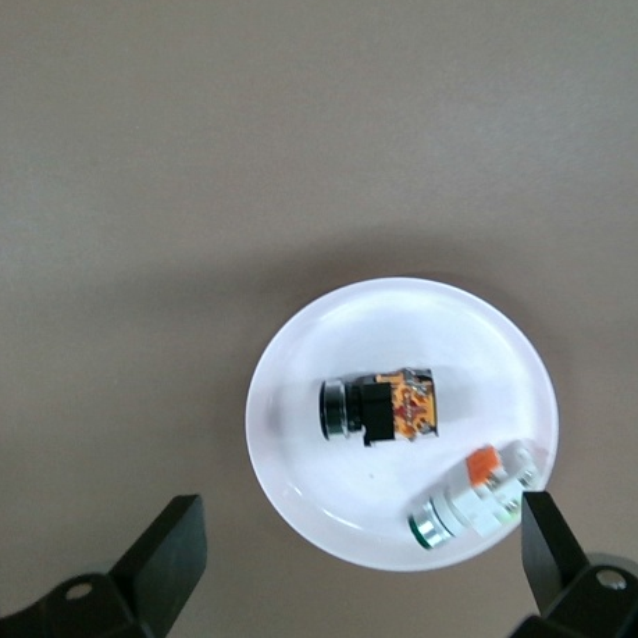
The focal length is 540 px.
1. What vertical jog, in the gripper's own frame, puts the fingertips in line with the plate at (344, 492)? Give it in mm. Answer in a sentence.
The TCP, moving up or down in the gripper frame to center on the plate at (344, 492), needs to go 80 mm down.
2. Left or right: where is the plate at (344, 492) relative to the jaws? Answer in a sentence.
With the gripper as reference, the plate sits to the left.
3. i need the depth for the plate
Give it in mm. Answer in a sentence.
From where the picture was taken, the plate is about 344 mm away.
